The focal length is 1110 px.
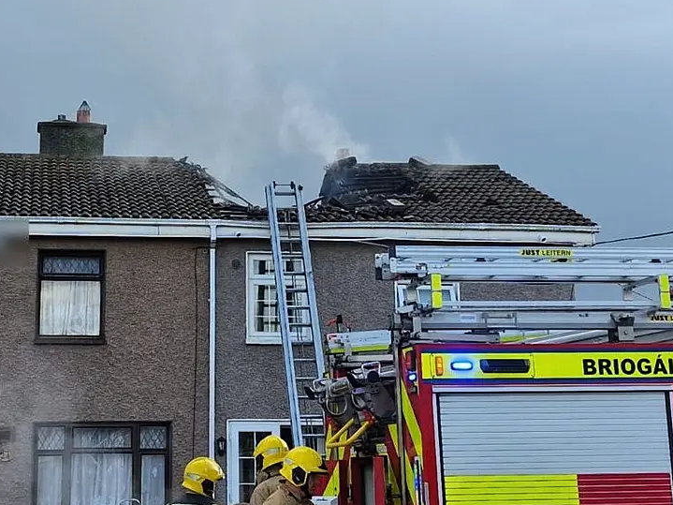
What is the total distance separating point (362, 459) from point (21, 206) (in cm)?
909

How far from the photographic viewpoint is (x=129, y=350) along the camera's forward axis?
47.3ft

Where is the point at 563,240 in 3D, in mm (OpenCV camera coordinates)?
(3154, -169, 15601)

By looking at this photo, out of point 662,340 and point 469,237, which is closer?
point 662,340

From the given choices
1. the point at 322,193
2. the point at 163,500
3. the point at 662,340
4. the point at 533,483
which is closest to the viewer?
the point at 533,483

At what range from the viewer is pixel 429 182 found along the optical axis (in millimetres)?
18101

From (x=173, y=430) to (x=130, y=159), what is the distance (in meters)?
5.94

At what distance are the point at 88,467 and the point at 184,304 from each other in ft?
7.99

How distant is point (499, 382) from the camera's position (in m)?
5.86

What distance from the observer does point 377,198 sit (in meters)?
16.7

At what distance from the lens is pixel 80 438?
14163mm

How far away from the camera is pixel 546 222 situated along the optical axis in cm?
1563

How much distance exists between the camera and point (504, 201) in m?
16.6

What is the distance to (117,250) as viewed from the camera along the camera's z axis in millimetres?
14639

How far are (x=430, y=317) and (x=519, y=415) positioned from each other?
2.30ft

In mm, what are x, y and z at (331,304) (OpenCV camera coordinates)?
(-63, 691, 14941)

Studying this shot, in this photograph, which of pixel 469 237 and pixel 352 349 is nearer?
pixel 352 349

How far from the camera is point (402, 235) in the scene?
1504 centimetres

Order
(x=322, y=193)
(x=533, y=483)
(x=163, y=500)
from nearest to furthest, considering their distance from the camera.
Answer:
(x=533, y=483), (x=163, y=500), (x=322, y=193)

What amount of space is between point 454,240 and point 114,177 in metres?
5.38

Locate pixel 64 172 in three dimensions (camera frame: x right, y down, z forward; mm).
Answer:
(-4218, -1232, 17118)

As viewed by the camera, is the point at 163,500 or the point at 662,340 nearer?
the point at 662,340

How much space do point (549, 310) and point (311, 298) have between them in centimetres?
711
